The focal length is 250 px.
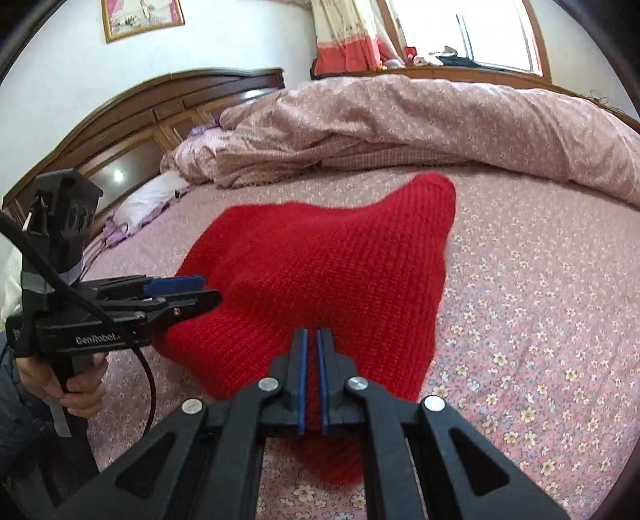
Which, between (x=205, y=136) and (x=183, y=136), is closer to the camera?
(x=205, y=136)

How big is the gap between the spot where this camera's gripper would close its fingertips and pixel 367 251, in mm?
59

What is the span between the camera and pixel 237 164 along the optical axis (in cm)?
54.6

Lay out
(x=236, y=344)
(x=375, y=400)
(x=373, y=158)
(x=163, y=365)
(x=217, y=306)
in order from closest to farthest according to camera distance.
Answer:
(x=375, y=400)
(x=236, y=344)
(x=217, y=306)
(x=163, y=365)
(x=373, y=158)

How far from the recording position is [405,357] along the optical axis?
106mm

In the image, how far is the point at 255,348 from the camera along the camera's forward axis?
0.409 ft

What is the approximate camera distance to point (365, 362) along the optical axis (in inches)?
4.17

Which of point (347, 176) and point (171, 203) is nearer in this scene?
point (347, 176)

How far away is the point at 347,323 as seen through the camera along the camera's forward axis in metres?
0.12

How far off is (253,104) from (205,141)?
0.928 feet

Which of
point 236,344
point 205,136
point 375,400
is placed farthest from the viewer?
point 205,136

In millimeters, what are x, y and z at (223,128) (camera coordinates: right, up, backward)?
(-440, 752, -1055)

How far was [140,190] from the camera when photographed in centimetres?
76.1

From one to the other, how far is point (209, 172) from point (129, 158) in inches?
25.32

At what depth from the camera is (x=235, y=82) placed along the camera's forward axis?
4.151ft

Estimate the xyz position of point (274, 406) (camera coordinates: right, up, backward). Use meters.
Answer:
(-0.011, -0.042, -0.070)

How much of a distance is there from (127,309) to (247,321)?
8.1 centimetres

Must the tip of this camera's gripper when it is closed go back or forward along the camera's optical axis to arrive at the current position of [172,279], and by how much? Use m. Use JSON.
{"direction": "forward", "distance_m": 0.069}

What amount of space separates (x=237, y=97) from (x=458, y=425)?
1862mm

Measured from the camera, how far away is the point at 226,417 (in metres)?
0.06

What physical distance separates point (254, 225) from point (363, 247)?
130mm

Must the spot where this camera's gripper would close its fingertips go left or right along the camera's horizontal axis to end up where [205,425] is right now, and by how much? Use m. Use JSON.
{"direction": "left", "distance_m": 0.033}

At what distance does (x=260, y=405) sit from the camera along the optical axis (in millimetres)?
67

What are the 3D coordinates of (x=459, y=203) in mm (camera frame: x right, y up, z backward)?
(208, 98, -282)

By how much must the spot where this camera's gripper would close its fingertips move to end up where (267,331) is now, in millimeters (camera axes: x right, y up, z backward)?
(-24, 5, -2)

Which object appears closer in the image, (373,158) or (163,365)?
(163,365)

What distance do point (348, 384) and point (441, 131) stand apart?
41.6cm
